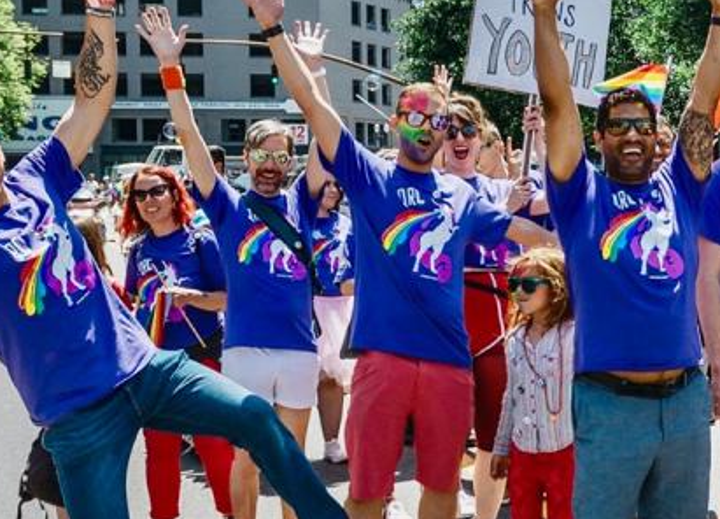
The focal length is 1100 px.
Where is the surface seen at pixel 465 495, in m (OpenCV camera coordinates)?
(0.61, 1.37, 6.39)

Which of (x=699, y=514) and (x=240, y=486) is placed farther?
(x=240, y=486)

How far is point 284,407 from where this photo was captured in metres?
5.08

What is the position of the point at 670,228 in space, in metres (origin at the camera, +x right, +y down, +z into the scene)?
(1.03, -0.10, 3.65)

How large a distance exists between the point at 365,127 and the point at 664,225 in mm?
72227

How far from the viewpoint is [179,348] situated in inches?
229

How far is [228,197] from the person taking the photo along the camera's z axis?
5.11 metres

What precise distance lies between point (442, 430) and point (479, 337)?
3.55ft

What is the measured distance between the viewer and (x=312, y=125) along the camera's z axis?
4.20m

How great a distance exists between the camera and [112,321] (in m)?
3.69

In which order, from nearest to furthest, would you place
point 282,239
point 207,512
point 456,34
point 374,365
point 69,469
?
point 69,469
point 374,365
point 282,239
point 207,512
point 456,34

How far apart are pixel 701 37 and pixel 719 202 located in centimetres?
1701

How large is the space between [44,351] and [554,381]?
2019mm

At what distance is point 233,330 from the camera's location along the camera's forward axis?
5.12 m

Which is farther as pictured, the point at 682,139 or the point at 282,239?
the point at 282,239

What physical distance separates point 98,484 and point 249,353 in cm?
160

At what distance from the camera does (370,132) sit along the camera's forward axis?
250 feet

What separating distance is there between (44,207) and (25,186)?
0.11 metres

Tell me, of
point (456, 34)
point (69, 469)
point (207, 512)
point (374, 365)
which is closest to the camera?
point (69, 469)

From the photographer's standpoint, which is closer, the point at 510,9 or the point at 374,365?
the point at 374,365

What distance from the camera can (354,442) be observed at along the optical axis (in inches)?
166

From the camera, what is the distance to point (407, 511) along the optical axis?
20.2 ft

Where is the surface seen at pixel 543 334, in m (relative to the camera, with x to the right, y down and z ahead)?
(0.76, 0.31, 4.51)
